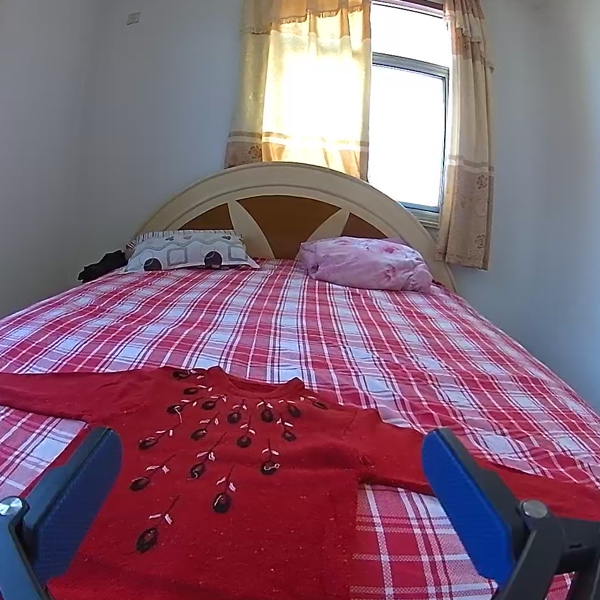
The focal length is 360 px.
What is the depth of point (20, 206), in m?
1.568
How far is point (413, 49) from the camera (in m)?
1.455
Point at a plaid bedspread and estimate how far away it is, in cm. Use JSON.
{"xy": [422, 359], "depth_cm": 78.0}
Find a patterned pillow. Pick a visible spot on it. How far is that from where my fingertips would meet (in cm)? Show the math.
Where the fingertips would meet: at (273, 424), depth ~ 12.9 cm
Patterned pillow: at (213, 249), depth ~ 153.8 cm
Forward = object depth - fingertip depth = 153.8 - 12.9 = 140.9 cm
Right of the fingertips ~ -24.9 cm
Down from the fingertips ~ -36.4 cm
Distance = sqrt(forward**2 + right**2 + down**2) = sqrt(140.9**2 + (-24.9)**2 + (-36.4)**2) = 147.6 cm
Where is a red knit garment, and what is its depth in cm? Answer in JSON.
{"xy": [209, 571], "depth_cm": 24.6}
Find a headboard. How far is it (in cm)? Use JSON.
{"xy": [278, 205], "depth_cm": 181.1}
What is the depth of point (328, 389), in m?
0.613
